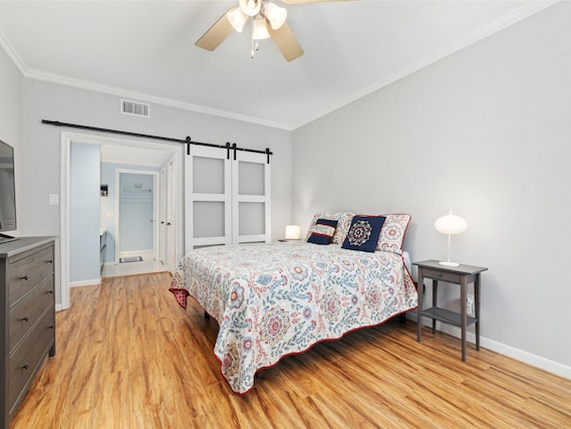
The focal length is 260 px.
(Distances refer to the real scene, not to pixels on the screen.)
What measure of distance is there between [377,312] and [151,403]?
1.78 m

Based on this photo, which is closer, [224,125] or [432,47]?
[432,47]

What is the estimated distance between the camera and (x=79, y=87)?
3.00 metres

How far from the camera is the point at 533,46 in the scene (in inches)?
78.2

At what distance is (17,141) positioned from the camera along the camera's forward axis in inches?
102

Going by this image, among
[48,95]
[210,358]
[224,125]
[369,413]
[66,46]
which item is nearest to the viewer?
[369,413]

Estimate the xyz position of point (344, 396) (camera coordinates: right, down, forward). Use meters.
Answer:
(0.36, 1.11, 1.59)

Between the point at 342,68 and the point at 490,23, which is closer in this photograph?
the point at 490,23

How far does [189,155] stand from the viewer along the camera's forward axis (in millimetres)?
3678

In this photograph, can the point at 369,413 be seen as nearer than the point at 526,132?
Yes

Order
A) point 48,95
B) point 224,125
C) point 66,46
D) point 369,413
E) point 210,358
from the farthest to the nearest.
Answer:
point 224,125, point 48,95, point 66,46, point 210,358, point 369,413

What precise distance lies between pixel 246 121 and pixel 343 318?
11.0ft

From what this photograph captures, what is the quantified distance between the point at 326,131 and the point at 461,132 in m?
1.87

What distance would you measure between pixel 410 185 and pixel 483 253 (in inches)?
35.9

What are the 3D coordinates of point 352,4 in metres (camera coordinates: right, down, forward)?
(0.49, -1.56, 1.94)

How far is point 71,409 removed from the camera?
141 centimetres

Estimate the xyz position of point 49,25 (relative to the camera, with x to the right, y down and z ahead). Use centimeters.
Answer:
(-198, -158, 211)

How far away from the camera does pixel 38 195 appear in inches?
110

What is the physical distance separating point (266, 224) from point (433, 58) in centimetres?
305

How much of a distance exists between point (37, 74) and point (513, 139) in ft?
15.3

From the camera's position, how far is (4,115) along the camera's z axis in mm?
2304

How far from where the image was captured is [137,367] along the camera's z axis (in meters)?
1.83

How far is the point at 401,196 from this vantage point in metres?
2.88
